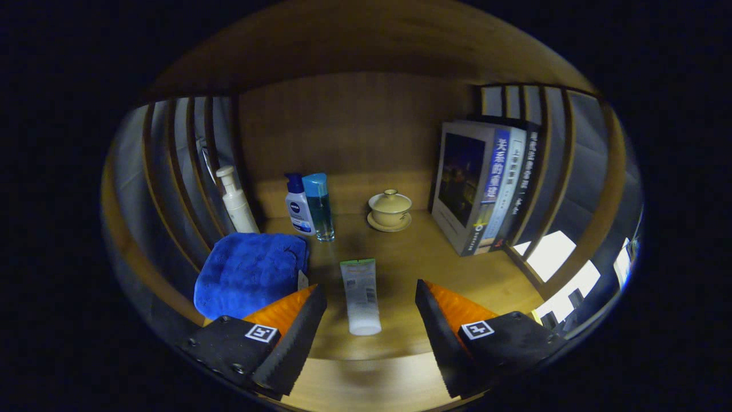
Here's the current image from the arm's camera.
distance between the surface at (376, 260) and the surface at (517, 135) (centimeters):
32
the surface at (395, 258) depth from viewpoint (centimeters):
29
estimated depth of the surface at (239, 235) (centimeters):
26
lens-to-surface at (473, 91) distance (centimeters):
30
